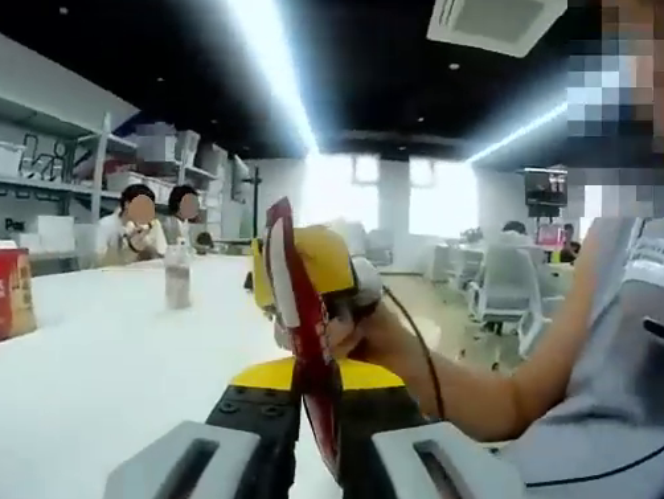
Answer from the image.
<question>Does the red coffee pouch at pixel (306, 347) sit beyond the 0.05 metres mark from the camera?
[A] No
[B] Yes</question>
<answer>[B]</answer>
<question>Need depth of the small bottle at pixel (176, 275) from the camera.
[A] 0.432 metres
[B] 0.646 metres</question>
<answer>[B]</answer>
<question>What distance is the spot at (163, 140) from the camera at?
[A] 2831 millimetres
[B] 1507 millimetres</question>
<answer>[A]</answer>
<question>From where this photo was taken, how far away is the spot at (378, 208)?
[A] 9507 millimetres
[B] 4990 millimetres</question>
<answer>[B]</answer>
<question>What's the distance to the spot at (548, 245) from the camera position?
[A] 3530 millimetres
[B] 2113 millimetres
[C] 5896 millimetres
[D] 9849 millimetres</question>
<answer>[B]</answer>
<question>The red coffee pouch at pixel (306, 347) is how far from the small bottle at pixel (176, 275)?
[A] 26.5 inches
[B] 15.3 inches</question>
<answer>[A]</answer>
